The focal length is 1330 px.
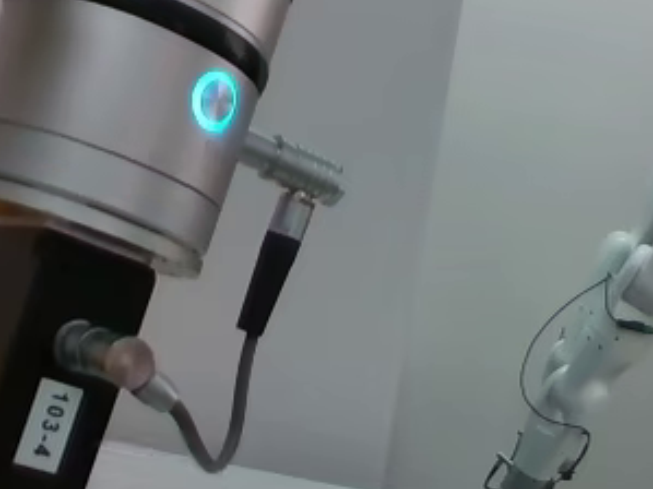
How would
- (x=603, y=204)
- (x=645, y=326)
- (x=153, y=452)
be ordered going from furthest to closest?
(x=603, y=204) > (x=645, y=326) > (x=153, y=452)

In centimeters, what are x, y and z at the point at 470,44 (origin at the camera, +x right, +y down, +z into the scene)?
(26.9, -37.2, 250.7)

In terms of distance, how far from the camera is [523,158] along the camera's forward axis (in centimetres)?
251.0

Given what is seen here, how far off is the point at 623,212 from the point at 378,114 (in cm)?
179.9

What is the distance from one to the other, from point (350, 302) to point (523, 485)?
119.8cm

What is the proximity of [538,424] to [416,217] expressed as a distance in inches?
46.34

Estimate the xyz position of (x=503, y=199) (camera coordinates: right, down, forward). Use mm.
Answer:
(335, -85, 2525)

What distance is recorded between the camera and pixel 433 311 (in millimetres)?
2579

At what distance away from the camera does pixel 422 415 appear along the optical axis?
2591mm

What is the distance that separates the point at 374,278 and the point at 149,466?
0.567 ft

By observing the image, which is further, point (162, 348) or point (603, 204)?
point (603, 204)

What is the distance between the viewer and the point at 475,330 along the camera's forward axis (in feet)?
8.400

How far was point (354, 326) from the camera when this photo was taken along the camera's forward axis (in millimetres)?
791

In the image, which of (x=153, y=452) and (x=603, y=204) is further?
(x=603, y=204)

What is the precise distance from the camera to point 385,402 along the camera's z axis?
791 millimetres

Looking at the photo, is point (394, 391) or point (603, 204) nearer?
point (394, 391)

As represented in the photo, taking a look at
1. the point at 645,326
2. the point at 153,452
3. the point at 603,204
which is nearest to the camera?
the point at 153,452

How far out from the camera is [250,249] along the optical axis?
2.606ft

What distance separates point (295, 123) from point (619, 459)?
161.3cm

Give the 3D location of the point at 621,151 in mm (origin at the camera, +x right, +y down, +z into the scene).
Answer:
(547, -172, 2483)

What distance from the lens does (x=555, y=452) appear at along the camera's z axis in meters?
1.891

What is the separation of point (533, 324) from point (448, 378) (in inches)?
7.78

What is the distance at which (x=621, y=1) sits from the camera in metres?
2.454
